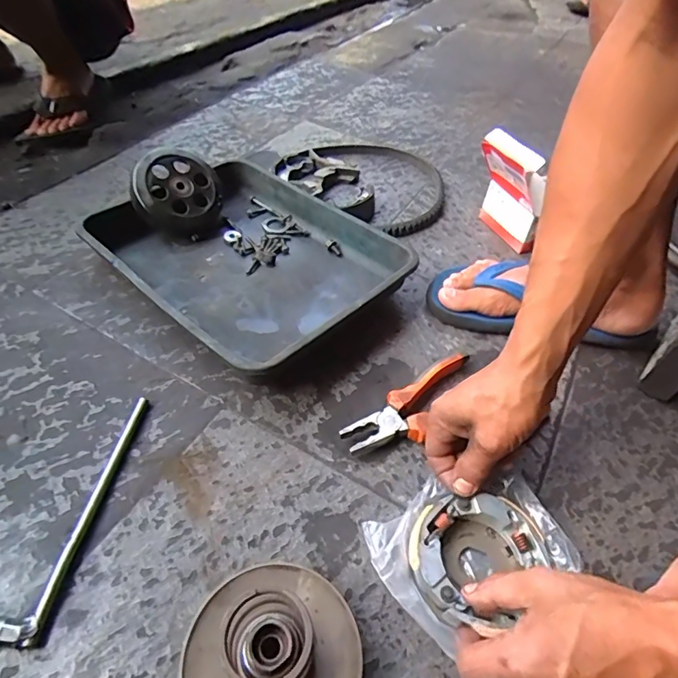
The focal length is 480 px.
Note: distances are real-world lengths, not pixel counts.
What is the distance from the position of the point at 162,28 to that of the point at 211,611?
4.937ft

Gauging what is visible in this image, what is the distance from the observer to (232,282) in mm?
583

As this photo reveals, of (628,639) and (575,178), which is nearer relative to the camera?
(628,639)

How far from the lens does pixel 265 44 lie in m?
1.28

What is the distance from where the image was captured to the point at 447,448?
1.370ft

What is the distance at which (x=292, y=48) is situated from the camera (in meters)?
1.24

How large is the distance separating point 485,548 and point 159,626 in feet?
0.86

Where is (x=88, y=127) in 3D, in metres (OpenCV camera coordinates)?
(-0.496, -0.419, 0.936)

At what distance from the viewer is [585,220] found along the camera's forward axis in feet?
1.10

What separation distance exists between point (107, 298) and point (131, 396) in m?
0.15

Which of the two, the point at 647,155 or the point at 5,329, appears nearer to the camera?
the point at 647,155

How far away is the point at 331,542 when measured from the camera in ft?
1.31

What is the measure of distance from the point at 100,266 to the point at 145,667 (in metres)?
0.45

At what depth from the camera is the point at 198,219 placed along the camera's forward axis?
629 mm

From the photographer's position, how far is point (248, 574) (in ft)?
1.17

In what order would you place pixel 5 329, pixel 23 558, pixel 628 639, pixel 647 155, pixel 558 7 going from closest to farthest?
pixel 628 639, pixel 647 155, pixel 23 558, pixel 5 329, pixel 558 7

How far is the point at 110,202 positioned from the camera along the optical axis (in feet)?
2.33

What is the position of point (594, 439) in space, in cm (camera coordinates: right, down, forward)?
(25.8, 10.1, 48.7)

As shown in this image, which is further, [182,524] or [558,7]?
[558,7]

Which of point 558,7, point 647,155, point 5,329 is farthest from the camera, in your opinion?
point 558,7

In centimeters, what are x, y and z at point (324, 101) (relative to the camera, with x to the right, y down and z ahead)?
(-3.0, -48.3, 97.0)

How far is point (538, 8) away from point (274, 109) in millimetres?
1128

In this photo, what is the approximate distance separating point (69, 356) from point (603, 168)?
0.52 meters
